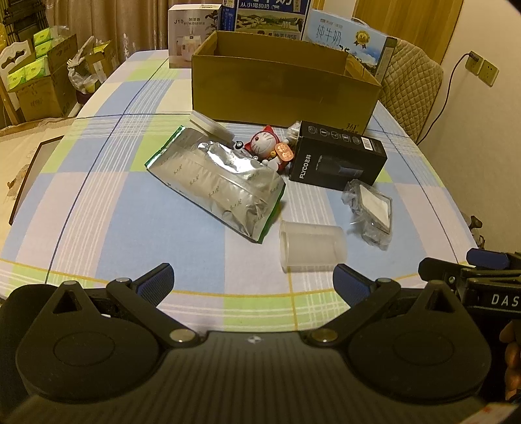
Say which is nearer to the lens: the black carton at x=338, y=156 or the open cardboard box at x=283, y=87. the black carton
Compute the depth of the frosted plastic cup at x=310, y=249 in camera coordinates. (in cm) approx. 25.6 cm
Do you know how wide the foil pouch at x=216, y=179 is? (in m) approx. 0.084 m
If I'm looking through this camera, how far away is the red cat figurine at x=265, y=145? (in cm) approx. 33.9 cm
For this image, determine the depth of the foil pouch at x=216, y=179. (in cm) approx. 27.9 cm
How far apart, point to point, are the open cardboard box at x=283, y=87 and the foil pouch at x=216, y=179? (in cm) approx. 21.0 cm
